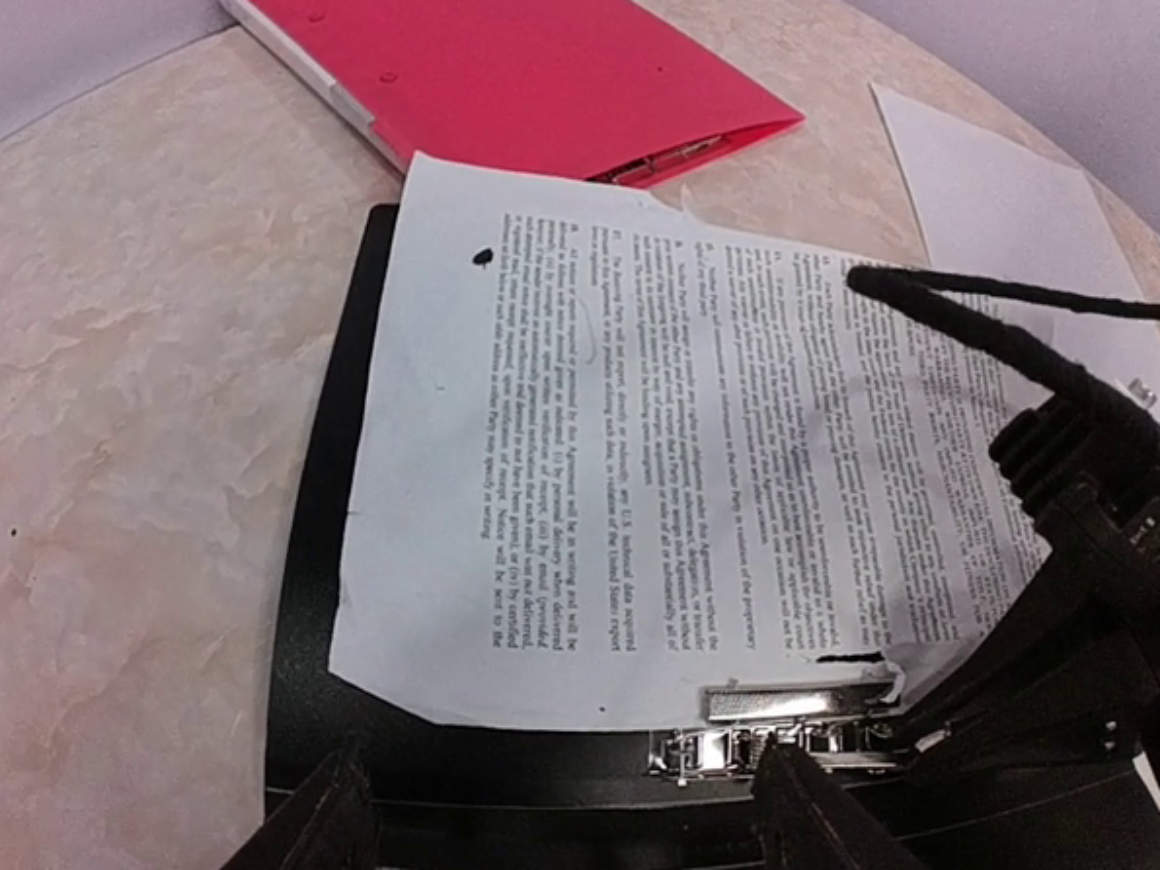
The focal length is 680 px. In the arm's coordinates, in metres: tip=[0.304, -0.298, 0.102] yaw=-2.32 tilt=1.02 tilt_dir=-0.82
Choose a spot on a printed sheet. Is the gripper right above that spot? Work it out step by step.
Printed sheet: at (671, 461)
Where the gripper would land: (548, 803)
Offset right in the image ≈ 0.038 m
Offset up in the image ≈ 0.104 m
Image right, in the arm's axes = (cos(yaw), sin(yaw)) = (cos(-2.32), sin(-2.32)) = (-0.681, -0.732)
Image up, in the arm's axes = (-sin(yaw), cos(yaw)) = (0.732, -0.681)
Move = offset right × image right + offset up × image up = 0.038 × (-0.681, -0.732) + 0.104 × (0.732, -0.681) = (0.050, -0.099) m
Target = tip + move = (0.304, -0.298) + (0.050, -0.099) = (0.354, -0.397) m
Length of the move = √(0.050² + (-0.099)²) = 0.111 m
Lined up (within 0.02 m)? 0.111 ≥ 0.02, so no
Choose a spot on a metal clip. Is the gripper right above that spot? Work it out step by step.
Metal clip: at (798, 703)
Where the gripper would land: (548, 803)
Offset right in the image ≈ 0.073 m
Offset up in the image ≈ 0.026 m
Image right, in the arm's axes = (cos(yaw), sin(yaw)) = (cos(-2.32), sin(-2.32)) = (-0.681, -0.732)
Image up, in the arm's axes = (-sin(yaw), cos(yaw)) = (0.732, -0.681)
Move = offset right × image right + offset up × image up = 0.073 × (-0.681, -0.732) + 0.026 × (0.732, -0.681) = (-0.031, -0.071) m
Target = tip + move = (0.304, -0.298) + (-0.031, -0.071) = (0.273, -0.369) m
Length of the move = √((-0.031)² + (-0.071)²) = 0.077 m
Lined up (within 0.02 m)? 0.077 ≥ 0.02, so no
